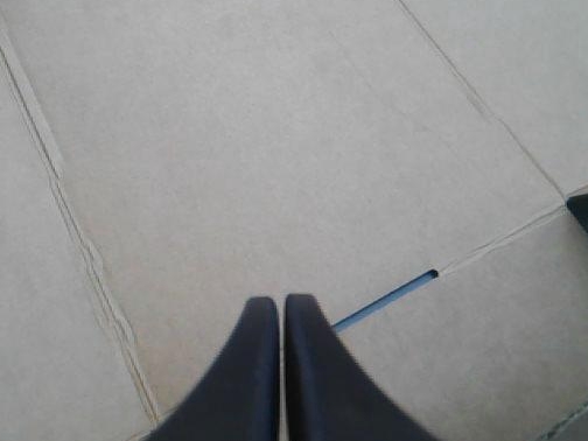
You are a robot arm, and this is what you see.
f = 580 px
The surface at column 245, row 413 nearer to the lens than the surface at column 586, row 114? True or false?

true

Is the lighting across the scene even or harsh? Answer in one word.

Even

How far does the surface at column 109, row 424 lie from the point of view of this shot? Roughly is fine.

211 millimetres

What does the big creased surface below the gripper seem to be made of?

It looks like it's made of cardboard.

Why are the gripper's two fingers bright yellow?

They aren't yellow; the gripper's fingers are dark, nearly black.

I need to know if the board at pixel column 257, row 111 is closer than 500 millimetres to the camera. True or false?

true

